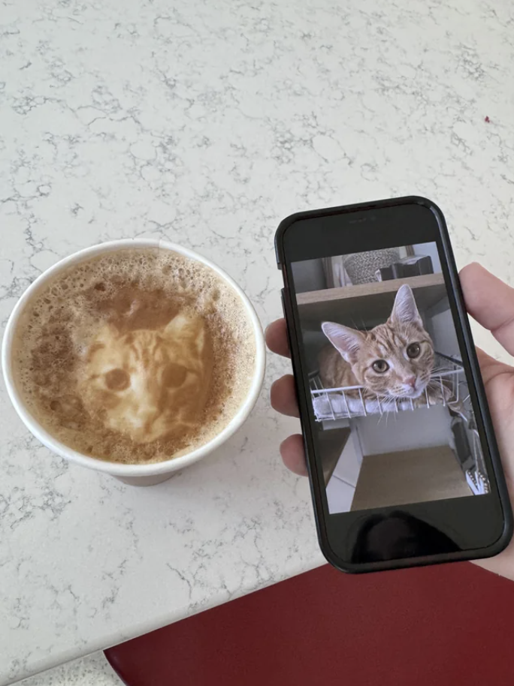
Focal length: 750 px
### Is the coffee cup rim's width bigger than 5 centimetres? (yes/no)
yes

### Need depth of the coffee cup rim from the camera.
24.9 centimetres

